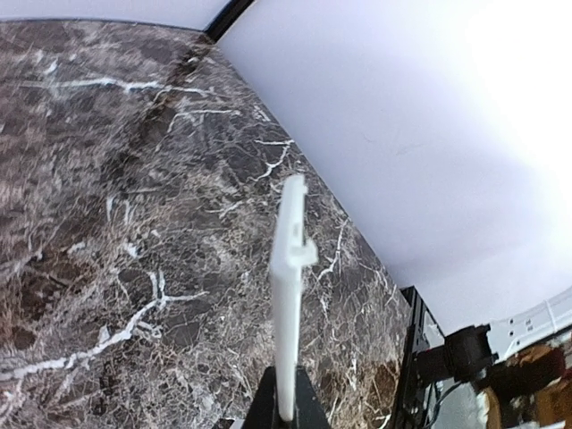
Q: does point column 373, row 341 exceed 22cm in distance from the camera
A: Yes
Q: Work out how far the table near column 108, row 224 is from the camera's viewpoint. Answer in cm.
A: Around 22.5cm.
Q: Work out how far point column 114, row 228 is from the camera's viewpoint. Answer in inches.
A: Roughly 9.0in.
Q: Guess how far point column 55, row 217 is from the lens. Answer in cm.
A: 19.2cm or so.
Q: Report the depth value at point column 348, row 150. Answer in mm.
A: Maybe 591mm.
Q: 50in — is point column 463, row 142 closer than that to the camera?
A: Yes
